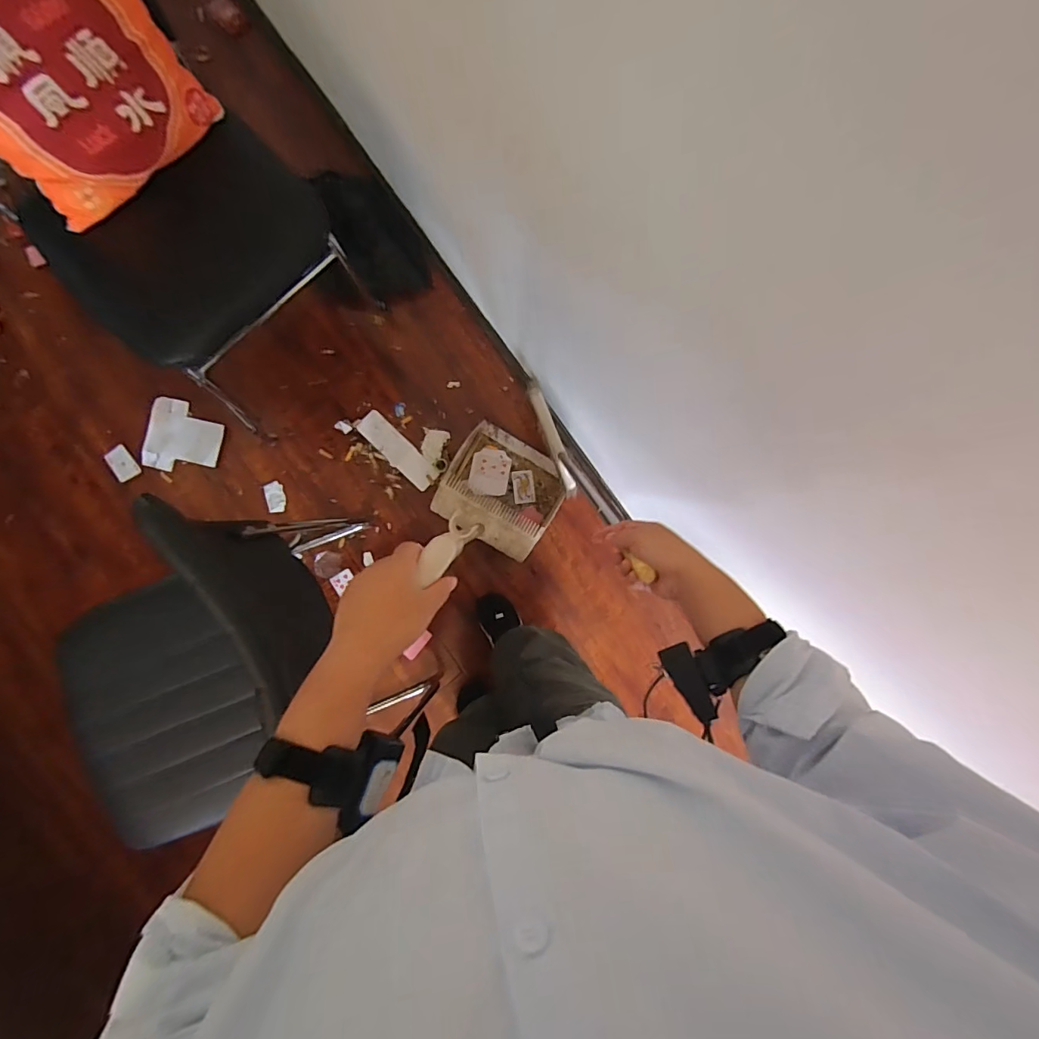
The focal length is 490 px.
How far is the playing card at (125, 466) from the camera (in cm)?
117.7
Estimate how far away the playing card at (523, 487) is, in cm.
127.8
